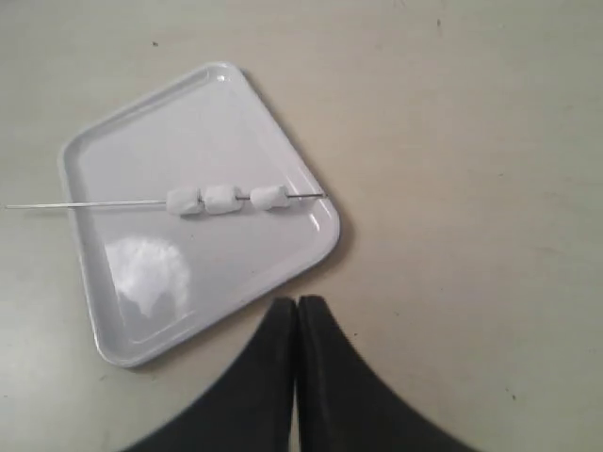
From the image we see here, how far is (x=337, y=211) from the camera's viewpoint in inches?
13.72

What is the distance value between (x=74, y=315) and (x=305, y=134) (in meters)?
0.233

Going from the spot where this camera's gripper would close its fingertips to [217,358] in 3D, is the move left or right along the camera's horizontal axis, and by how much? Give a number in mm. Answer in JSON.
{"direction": "left", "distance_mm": 55}

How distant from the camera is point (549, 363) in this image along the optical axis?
25.9 centimetres

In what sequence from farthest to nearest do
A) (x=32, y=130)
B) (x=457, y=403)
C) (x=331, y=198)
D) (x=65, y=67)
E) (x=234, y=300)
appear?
(x=65, y=67) → (x=32, y=130) → (x=331, y=198) → (x=234, y=300) → (x=457, y=403)

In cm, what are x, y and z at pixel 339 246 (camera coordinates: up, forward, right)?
(-2.9, 33.2, 2.8)

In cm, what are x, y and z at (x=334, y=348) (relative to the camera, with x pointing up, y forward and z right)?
(-2.7, 8.9, 0.7)

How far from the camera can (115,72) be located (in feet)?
1.721

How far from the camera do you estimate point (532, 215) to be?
1.005 ft

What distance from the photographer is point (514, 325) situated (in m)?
0.274

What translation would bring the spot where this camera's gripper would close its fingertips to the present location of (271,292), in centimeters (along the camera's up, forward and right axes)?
(-2.8, 20.3, -1.9)

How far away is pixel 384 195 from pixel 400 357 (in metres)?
0.118

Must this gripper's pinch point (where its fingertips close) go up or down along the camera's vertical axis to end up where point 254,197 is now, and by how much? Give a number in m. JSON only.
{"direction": "up", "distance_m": 0.039}

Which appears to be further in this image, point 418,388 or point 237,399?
point 418,388

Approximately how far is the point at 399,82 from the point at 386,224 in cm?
14.2

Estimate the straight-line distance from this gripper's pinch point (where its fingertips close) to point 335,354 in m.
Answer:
0.034

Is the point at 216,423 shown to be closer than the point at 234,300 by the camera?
Yes

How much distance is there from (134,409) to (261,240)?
0.139 meters

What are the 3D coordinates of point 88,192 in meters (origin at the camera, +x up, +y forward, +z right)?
(0.013, 0.425, -0.193)

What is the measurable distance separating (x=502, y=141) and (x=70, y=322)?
0.351 metres

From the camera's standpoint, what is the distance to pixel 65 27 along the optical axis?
0.610 metres

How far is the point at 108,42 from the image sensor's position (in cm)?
56.2

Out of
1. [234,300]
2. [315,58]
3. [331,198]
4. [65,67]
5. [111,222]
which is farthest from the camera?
[65,67]

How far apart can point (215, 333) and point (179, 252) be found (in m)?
0.075

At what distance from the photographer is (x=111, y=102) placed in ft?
1.624

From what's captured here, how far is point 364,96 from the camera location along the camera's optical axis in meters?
0.405

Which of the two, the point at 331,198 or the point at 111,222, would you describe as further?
the point at 111,222
